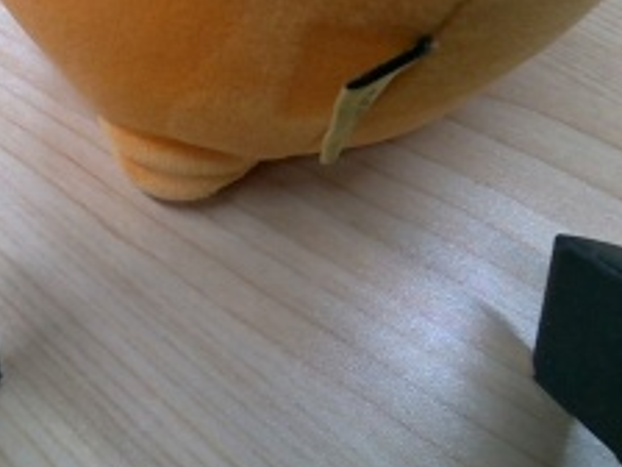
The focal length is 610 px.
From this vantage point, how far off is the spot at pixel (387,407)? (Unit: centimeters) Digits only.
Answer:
10.4
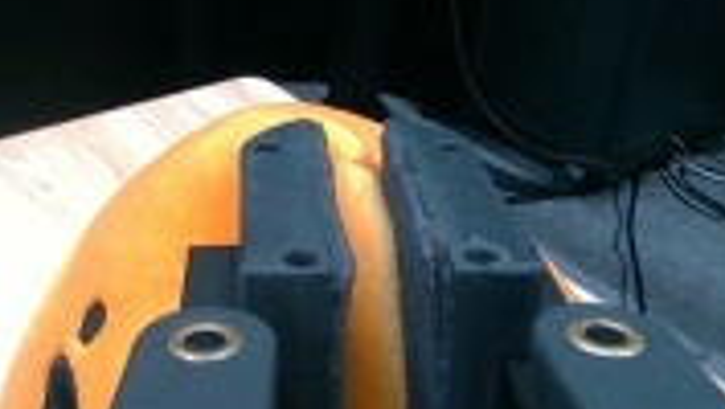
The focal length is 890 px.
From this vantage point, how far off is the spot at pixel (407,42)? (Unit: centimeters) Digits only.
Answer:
194.5
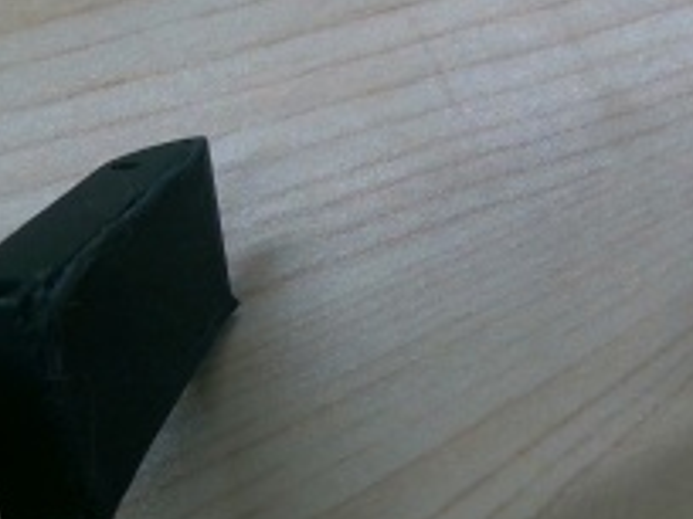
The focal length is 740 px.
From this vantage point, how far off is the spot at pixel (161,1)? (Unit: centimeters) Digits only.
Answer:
12.4
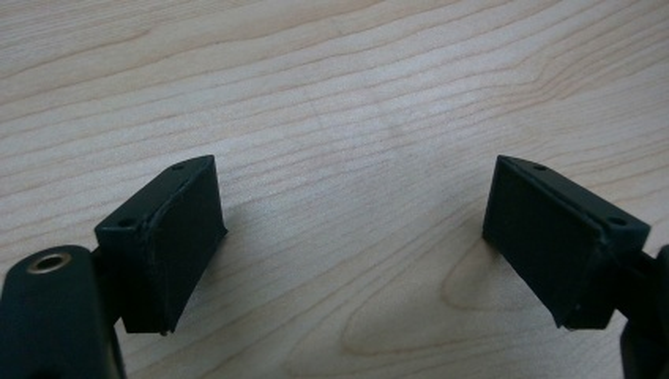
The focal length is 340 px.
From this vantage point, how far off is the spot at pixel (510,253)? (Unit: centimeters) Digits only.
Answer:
8.5
